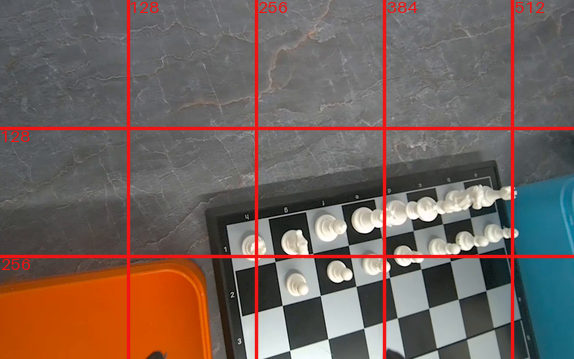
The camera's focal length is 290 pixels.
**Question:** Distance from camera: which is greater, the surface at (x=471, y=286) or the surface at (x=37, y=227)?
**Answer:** The surface at (x=471, y=286)

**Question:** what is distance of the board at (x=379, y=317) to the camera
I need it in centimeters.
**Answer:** 23.2 centimeters

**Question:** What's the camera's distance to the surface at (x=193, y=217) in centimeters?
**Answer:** 22.5 centimeters

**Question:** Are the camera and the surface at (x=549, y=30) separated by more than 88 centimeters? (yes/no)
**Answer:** No

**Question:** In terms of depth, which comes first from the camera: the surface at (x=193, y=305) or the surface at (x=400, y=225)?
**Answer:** The surface at (x=193, y=305)

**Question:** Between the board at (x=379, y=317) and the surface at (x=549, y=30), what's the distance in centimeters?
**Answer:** 37.9 centimeters

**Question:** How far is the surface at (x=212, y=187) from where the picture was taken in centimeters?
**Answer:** 23.3 centimeters

